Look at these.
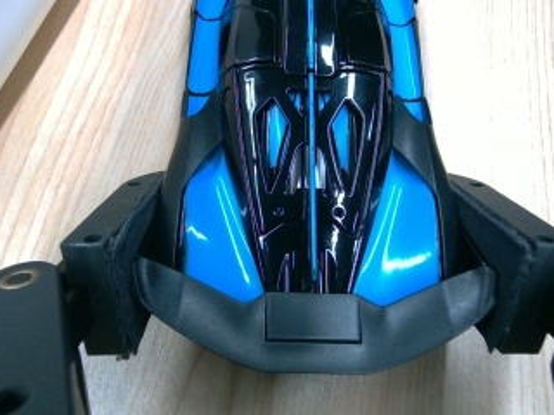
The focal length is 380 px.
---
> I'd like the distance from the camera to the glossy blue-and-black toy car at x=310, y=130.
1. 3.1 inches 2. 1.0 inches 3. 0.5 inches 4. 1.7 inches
1. 3.1 inches
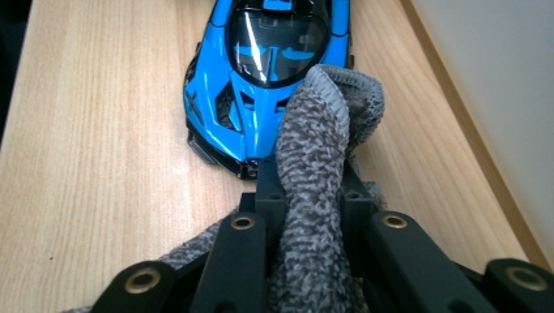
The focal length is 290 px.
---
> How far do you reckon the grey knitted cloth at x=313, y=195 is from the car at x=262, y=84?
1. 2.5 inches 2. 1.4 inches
1. 2.5 inches
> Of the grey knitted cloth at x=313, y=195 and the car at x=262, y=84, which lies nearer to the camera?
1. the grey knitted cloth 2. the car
1. the grey knitted cloth
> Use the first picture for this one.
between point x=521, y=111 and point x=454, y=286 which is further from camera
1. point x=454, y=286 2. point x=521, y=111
2. point x=521, y=111
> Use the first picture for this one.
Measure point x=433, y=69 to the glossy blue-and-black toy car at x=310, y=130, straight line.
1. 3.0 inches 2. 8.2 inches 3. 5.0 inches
1. 3.0 inches
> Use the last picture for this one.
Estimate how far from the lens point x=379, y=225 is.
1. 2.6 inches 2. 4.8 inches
1. 2.6 inches
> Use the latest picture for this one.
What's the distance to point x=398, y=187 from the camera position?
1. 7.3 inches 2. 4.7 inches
2. 4.7 inches
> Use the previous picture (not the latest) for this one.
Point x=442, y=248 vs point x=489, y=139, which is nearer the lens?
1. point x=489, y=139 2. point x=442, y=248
2. point x=442, y=248
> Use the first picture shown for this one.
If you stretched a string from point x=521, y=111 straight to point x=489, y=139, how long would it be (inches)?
0.7 inches.
